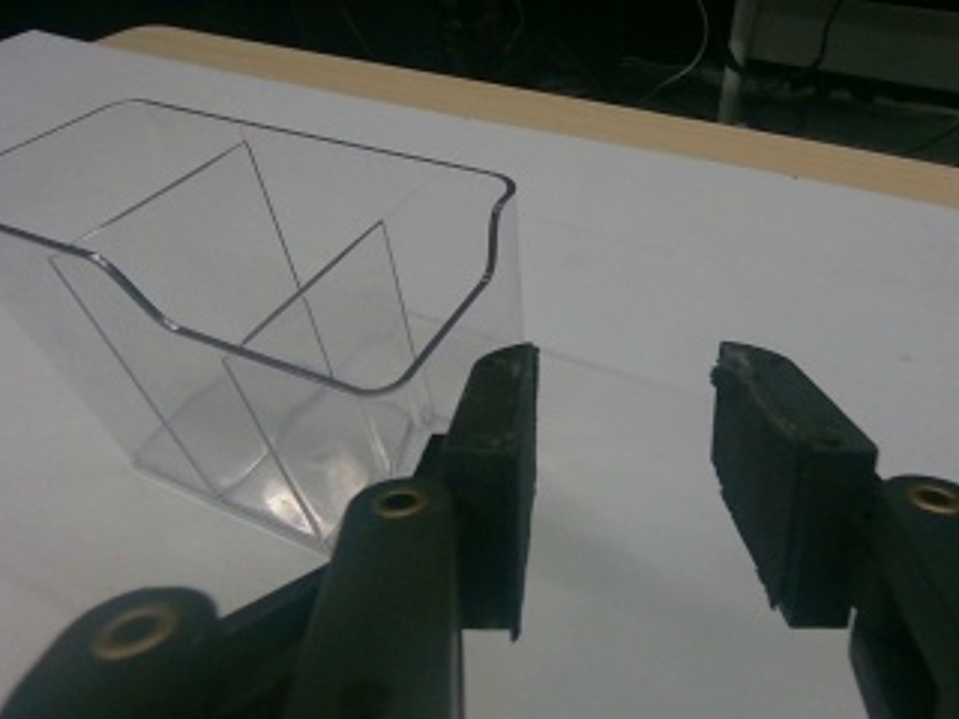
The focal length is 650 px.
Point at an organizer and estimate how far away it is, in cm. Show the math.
Pixel: (253, 277)
Endpoints: (181, 484), (256, 123)
Size in the image = sqrt((256 - 181)^2 + (484 - 123)^2) = 369 px
Actual size: about 11.3 cm
Depth = focal length * actual size / size in the image = 650 * 11.3 / 369 = 19.9 cm
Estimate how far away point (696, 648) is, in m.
0.174
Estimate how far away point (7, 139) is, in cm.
38.6
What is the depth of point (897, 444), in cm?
22.1
